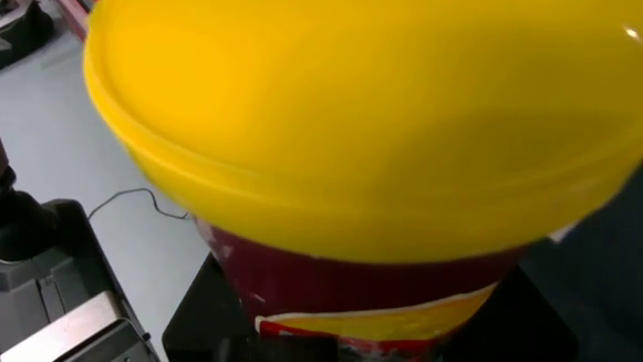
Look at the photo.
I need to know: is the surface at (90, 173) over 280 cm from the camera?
No

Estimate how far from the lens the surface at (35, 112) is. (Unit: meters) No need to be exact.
2.05 m

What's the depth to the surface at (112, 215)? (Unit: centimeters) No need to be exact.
161 cm

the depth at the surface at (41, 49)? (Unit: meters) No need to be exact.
2.42 m

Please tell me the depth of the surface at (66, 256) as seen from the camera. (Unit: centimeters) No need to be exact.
49 cm

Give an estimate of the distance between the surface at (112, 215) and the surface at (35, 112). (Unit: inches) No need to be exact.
39 in

